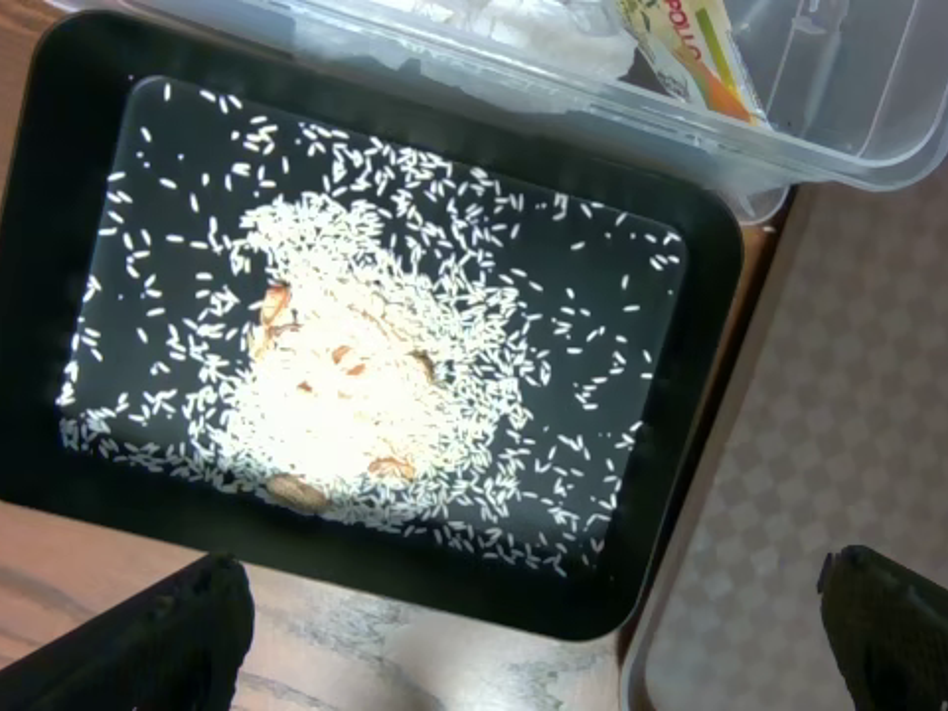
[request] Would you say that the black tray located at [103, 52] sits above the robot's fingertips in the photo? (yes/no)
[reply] yes
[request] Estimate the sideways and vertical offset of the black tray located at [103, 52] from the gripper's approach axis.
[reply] left by 16.4 cm, up by 7.0 cm
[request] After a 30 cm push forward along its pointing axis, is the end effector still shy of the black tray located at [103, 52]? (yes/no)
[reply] no
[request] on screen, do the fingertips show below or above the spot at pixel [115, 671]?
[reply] above
